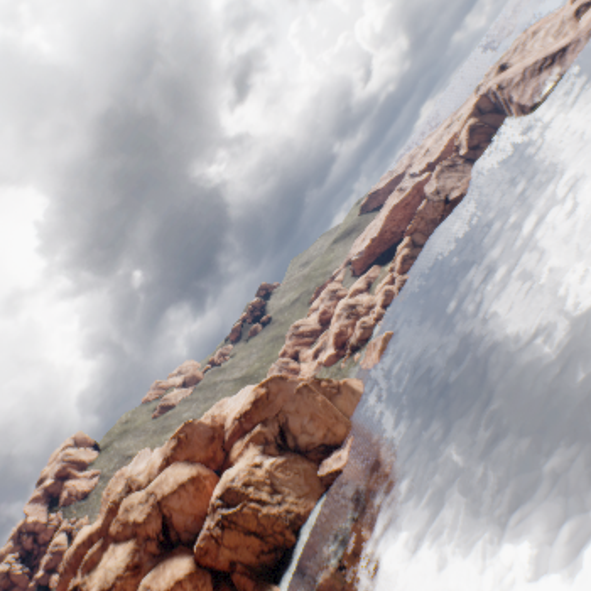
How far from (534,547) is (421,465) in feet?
91.0

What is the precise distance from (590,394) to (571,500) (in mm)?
10360

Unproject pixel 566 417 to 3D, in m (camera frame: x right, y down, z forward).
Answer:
(24.13, 10.32, 56.19)

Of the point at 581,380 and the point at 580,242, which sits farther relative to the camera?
the point at 580,242

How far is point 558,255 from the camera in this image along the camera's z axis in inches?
3068

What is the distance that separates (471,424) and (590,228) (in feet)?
95.4

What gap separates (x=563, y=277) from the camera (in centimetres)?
7292

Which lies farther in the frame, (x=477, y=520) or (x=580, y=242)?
(x=580, y=242)

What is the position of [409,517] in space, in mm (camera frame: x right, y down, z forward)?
(12606, 25424, 72218)

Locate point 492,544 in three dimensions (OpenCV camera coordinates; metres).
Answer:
(16.66, 21.22, 55.18)

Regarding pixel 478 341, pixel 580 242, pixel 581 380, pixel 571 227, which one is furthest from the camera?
pixel 478 341

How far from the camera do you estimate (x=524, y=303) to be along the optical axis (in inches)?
3098

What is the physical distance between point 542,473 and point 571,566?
9874 mm

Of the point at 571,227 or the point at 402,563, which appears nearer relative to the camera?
the point at 402,563

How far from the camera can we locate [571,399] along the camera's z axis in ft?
188

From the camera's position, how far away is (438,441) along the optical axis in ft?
254

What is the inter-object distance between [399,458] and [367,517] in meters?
9.24

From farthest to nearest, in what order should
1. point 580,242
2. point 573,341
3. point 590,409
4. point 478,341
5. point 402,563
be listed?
point 478,341, point 580,242, point 402,563, point 573,341, point 590,409

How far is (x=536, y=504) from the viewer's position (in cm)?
5310

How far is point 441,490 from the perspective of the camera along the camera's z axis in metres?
69.1

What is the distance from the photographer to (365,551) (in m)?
77.5

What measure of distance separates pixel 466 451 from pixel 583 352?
17803 mm

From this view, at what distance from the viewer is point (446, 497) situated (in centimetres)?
6719
